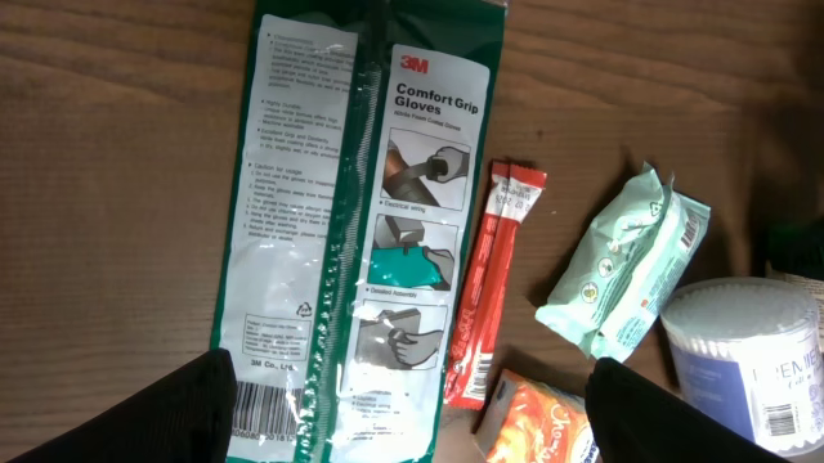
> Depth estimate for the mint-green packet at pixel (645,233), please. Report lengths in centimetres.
Close to 26.0 cm.
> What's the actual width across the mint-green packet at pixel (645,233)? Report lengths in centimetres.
My estimate is 6.9 cm.
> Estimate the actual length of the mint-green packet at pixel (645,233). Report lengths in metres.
close to 0.116 m
